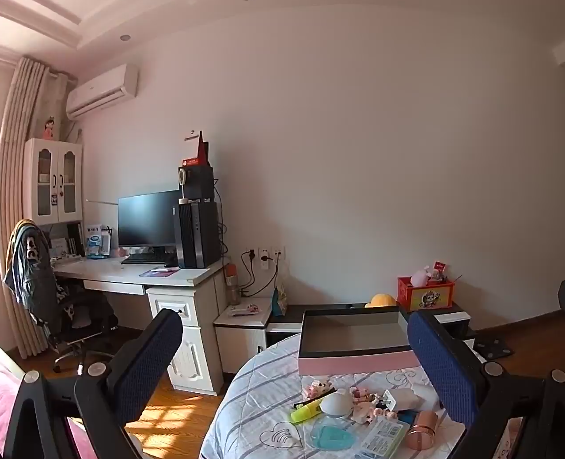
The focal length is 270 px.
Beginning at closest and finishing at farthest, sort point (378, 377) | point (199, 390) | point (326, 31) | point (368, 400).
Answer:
point (368, 400), point (378, 377), point (199, 390), point (326, 31)

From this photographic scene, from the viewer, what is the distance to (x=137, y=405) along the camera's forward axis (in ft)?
0.227

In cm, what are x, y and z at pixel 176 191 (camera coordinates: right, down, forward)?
(-67.6, -24.0, 164.2)

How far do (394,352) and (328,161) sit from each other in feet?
4.431

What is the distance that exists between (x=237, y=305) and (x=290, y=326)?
1.296ft

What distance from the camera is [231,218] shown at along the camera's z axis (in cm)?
176.6

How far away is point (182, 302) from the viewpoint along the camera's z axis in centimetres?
127.1

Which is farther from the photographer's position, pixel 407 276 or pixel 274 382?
pixel 407 276

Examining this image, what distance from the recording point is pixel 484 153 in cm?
148.6

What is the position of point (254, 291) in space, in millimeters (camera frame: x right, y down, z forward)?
(-185, 410, 1761)

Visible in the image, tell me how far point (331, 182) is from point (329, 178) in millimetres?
28

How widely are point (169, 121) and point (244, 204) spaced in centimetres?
88.3

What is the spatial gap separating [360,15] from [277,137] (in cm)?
120.6

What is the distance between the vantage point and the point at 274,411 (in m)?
0.405

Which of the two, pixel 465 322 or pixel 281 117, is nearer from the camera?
pixel 465 322

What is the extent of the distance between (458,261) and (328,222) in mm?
959

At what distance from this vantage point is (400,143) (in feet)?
5.183

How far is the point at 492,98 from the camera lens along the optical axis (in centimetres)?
142.9

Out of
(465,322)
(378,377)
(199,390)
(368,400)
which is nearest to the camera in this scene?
(368,400)

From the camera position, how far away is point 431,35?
145.5cm

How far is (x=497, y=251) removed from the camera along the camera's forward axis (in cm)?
151.4

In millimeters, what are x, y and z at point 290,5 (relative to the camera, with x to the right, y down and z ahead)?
(43, -1705, 1547)

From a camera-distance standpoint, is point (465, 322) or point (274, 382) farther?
point (465, 322)
